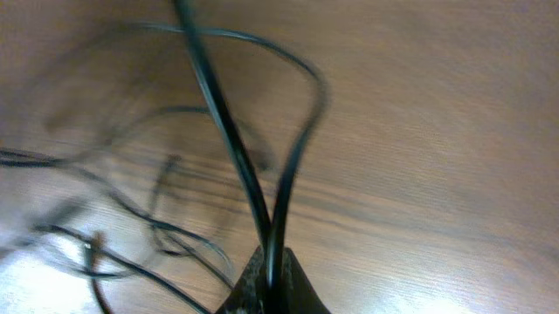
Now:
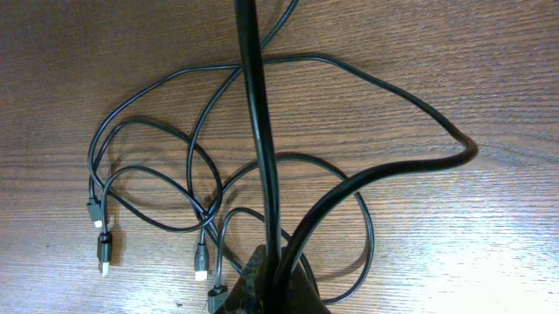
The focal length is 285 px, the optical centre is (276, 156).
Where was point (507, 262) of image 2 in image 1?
out of view
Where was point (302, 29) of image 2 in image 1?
[433, 115]
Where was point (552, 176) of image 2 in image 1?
out of view
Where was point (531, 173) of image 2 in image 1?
out of view
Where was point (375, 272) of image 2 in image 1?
out of view
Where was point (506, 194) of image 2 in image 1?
out of view
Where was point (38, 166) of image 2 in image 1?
[123, 159]
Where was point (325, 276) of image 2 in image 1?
out of view
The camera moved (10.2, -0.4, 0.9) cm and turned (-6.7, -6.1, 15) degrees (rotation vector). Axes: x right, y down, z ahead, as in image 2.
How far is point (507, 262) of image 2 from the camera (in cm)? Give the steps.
Same point in image 1: out of view, so can't triangulate
Estimated depth ≈ 16.4 cm
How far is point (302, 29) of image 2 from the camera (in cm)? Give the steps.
Same point in image 1: (433, 115)
Lens distortion: small
Corrected for the turn = (433, 115) rotated by (6.7, 6.1, -15) degrees = (458, 29)
Parallax in x = 458 - 302 = 156 px
Pixels from centre = 458 - 276 = 182 px
Depth = (focal length × move right - pixels from centre × move ahead) / parallax = (285 × 10.2 - 182 × 0.9) / 156 = (2907 - 163.8) / 156 = 2743.2 / 156 = 17.6 cm
